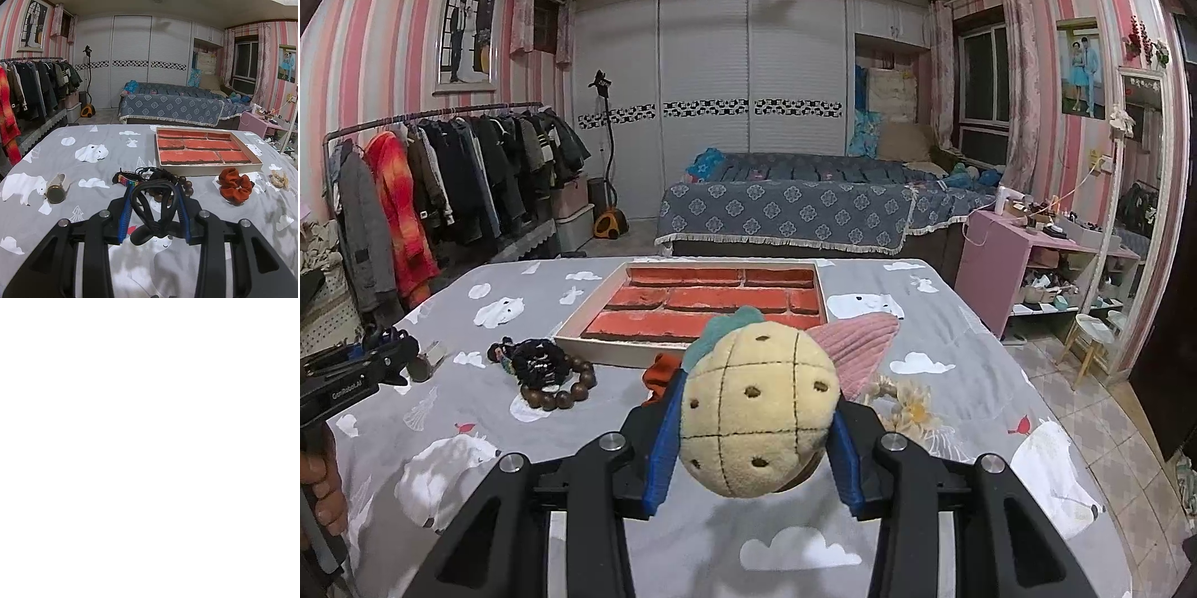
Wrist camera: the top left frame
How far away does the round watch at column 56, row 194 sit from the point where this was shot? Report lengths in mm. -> about 242 millimeters
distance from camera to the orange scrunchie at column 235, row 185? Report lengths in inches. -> about 10.7 inches
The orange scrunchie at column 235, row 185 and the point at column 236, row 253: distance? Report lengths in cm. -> about 27.9 centimeters
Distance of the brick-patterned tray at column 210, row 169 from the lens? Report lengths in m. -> about 0.334 meters
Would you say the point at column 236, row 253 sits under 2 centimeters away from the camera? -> no
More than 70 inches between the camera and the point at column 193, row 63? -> yes
